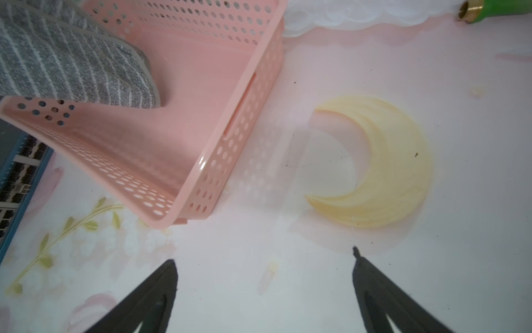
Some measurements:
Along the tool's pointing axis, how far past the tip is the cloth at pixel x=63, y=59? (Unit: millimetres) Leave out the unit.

176

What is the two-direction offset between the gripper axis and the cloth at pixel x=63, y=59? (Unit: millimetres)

left: 232 / up: 92

